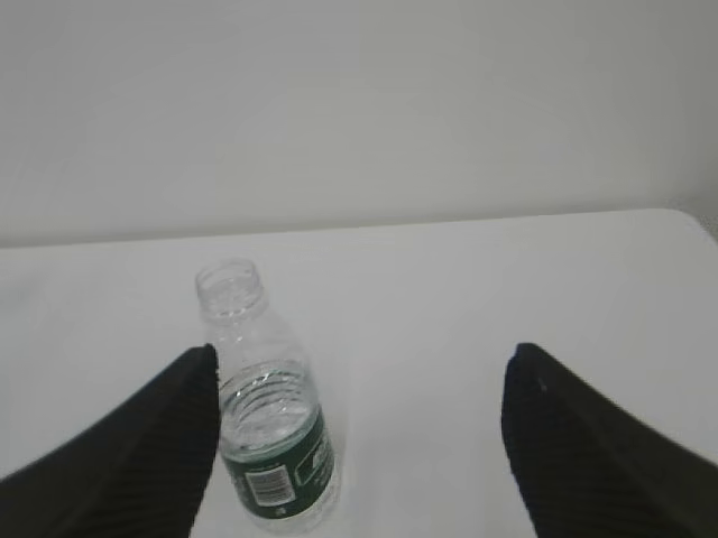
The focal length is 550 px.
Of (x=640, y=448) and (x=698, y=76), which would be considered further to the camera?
(x=698, y=76)

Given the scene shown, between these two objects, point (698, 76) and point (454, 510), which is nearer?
point (454, 510)

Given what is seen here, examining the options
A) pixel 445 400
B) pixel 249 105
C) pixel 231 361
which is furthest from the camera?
pixel 249 105

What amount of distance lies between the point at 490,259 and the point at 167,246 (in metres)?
0.372

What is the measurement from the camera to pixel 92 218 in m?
0.662

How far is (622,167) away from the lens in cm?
57.9

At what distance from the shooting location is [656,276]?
0.495 m

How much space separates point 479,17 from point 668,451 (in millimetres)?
486

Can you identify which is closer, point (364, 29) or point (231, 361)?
point (231, 361)

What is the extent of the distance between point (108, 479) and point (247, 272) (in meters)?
0.208

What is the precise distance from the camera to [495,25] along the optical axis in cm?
50.0

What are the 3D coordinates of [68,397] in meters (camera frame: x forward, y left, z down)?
(0.453, 0.239, 0.121)

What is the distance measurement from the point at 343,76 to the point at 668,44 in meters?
0.296

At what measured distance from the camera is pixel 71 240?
683 mm

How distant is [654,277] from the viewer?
494mm

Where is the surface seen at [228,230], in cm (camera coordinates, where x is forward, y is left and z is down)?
(65.9, 15.9, -2.2)

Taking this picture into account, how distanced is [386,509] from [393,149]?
36.2cm

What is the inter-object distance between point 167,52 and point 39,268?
0.990 ft

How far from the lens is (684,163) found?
1.873 feet

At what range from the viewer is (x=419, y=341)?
459mm

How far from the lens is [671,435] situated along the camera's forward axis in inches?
14.03

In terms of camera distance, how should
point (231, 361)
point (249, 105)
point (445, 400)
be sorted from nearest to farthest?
point (231, 361) → point (445, 400) → point (249, 105)

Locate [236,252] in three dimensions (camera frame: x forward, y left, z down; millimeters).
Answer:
(618, 141, 4)
